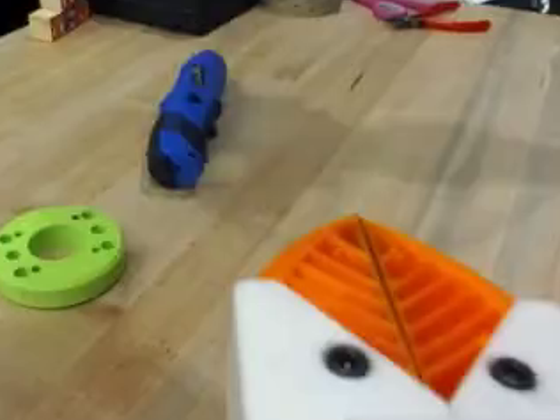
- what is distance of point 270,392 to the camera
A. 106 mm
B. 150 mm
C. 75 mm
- A
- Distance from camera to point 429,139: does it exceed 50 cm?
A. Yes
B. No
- A
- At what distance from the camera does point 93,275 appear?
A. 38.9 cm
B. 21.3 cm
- A
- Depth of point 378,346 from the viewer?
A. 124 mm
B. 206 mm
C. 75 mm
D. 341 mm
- A
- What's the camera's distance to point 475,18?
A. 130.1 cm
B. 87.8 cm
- B
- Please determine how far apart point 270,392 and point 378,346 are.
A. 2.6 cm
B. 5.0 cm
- A
